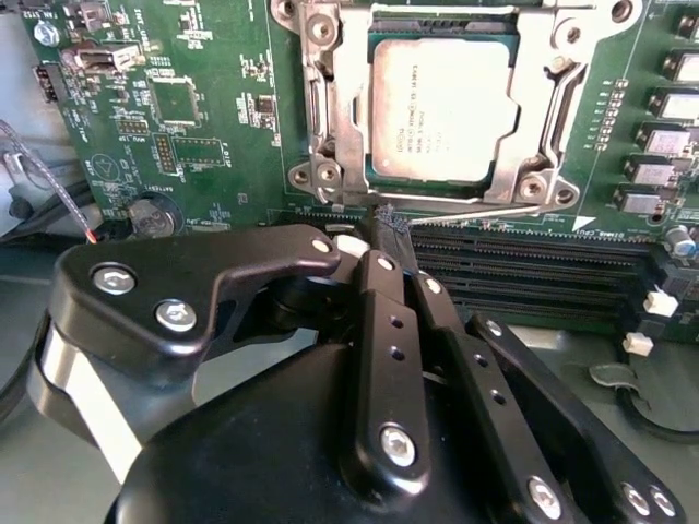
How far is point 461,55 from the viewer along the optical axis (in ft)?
0.40

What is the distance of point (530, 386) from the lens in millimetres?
101

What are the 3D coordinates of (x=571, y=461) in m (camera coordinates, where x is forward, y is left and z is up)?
(0.088, -0.046, -0.042)

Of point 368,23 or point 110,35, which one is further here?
point 110,35

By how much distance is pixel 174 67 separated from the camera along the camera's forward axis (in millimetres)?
148

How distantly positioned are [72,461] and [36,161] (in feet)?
0.35

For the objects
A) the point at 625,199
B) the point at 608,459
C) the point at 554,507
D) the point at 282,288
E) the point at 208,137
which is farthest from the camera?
the point at 208,137

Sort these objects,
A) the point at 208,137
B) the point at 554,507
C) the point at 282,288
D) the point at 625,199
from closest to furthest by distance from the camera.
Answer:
1. the point at 554,507
2. the point at 282,288
3. the point at 625,199
4. the point at 208,137

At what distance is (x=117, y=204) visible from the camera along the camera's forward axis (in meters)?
0.19

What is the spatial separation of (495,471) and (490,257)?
109 millimetres

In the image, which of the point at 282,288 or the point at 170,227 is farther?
the point at 170,227

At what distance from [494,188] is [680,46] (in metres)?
0.06

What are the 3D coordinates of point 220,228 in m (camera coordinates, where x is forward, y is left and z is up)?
(0.186, 0.055, 0.013)

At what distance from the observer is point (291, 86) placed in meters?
0.14

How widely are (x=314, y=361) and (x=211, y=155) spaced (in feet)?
0.36

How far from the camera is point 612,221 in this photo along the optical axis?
0.495 feet

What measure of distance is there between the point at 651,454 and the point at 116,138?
0.744ft

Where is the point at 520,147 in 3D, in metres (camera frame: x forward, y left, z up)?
(0.135, -0.054, 0.035)

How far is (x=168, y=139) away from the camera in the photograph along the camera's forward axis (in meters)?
0.17

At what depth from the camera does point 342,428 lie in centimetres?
7.0

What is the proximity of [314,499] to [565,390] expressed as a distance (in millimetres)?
73

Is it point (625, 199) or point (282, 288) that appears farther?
point (625, 199)

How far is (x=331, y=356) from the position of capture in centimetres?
8.8
